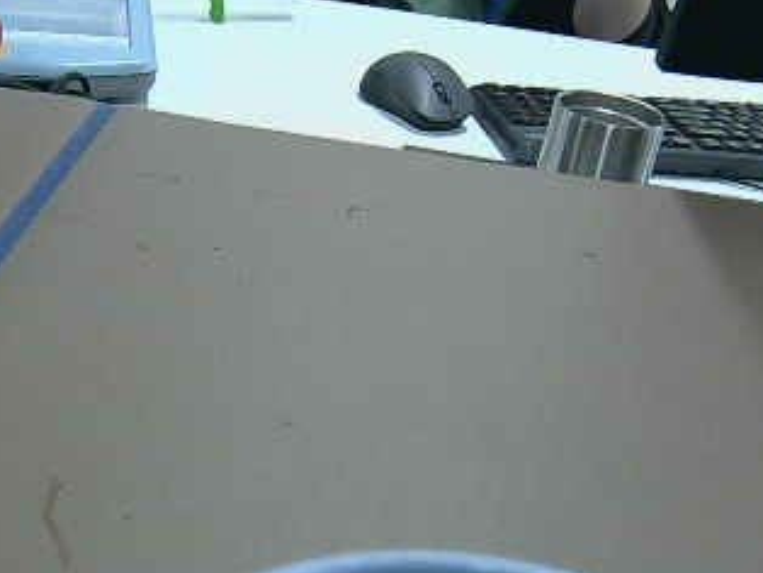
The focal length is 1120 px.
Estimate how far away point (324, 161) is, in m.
0.516
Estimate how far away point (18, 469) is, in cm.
30.3
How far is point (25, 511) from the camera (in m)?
0.289
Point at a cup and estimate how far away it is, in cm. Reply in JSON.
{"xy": [601, 137], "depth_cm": 56.0}
